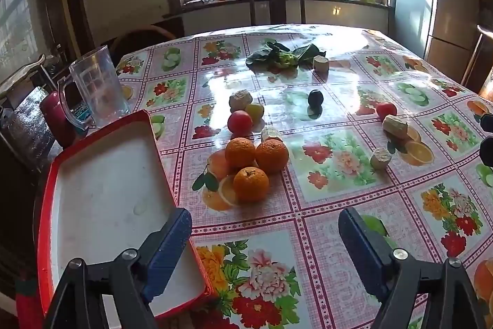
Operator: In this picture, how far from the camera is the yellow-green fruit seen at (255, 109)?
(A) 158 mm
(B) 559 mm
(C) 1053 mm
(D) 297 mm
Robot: (D) 297 mm
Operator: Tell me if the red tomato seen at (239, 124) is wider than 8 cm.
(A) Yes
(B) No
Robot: (B) No
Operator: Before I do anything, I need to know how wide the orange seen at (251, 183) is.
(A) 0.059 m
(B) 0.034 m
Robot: (B) 0.034 m
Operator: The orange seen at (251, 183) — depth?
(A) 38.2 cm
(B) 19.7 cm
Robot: (B) 19.7 cm
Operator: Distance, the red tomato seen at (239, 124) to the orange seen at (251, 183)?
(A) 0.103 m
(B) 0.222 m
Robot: (A) 0.103 m
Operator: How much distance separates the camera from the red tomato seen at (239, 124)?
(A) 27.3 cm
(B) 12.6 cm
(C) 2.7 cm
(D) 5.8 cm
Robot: (A) 27.3 cm
